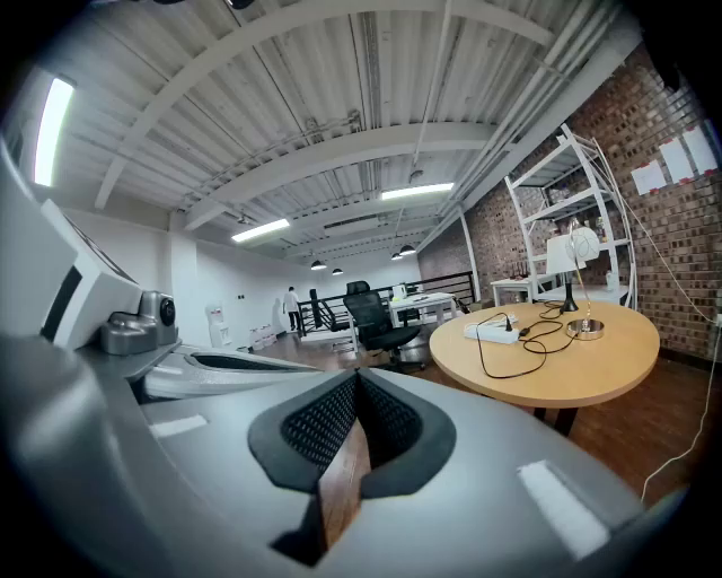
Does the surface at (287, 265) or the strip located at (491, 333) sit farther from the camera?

The surface at (287, 265).

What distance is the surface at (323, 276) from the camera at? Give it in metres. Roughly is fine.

5.3 m.

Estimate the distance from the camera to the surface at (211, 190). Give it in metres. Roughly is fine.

1.9 m.

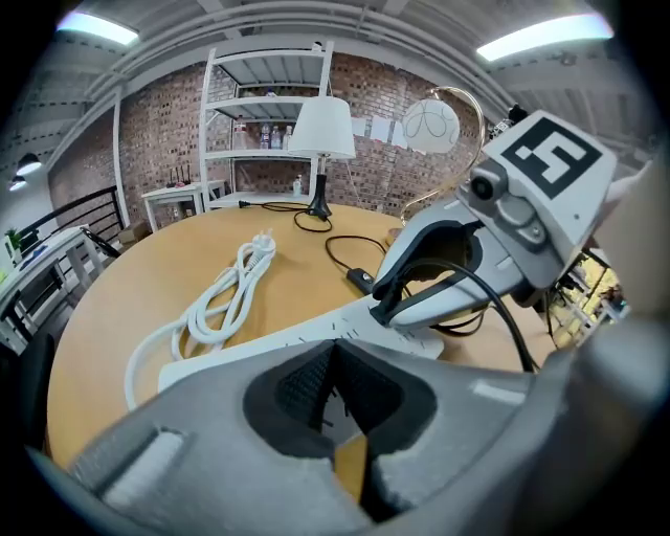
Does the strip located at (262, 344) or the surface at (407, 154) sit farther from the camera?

The surface at (407, 154).

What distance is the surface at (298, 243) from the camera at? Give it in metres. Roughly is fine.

0.3 m.

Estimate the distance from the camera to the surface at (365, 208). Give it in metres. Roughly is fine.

2.0 m.

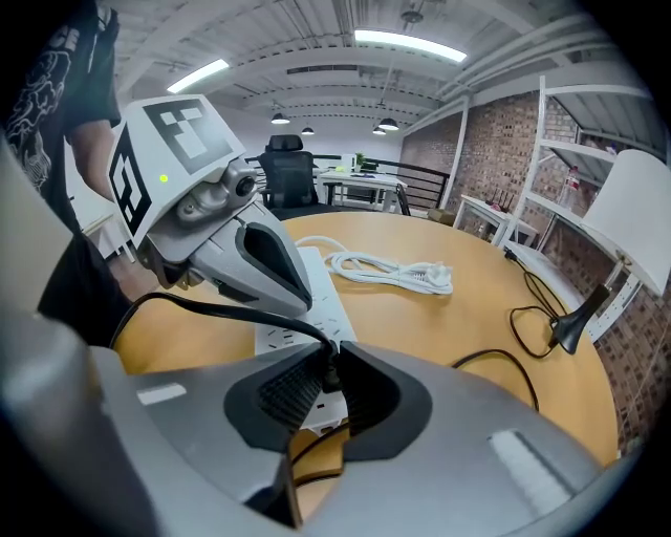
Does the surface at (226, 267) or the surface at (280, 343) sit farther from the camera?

The surface at (280, 343).

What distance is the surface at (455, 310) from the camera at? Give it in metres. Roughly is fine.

0.2 m.

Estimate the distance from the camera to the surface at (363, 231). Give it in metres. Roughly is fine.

0.4 m.

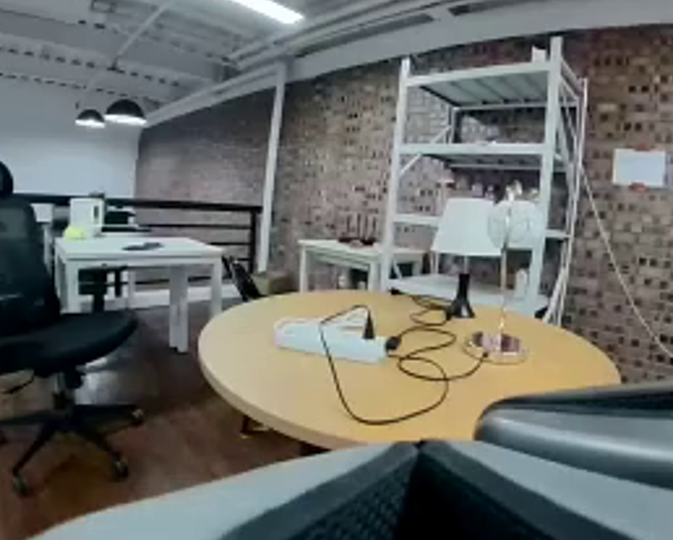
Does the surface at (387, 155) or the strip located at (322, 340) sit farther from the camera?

The surface at (387, 155).

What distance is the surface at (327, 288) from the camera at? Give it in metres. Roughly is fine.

3.8 m.

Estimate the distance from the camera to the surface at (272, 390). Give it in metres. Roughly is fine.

0.7 m.

